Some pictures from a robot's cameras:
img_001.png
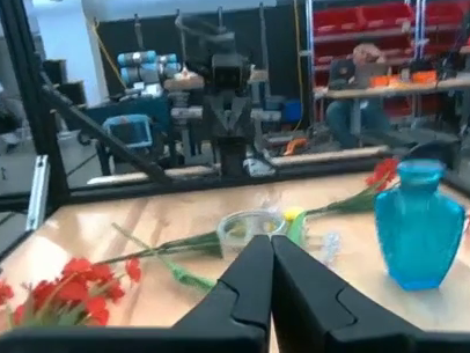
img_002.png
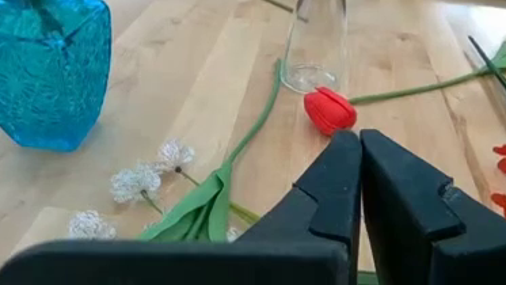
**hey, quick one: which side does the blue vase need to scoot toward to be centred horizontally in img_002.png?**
right

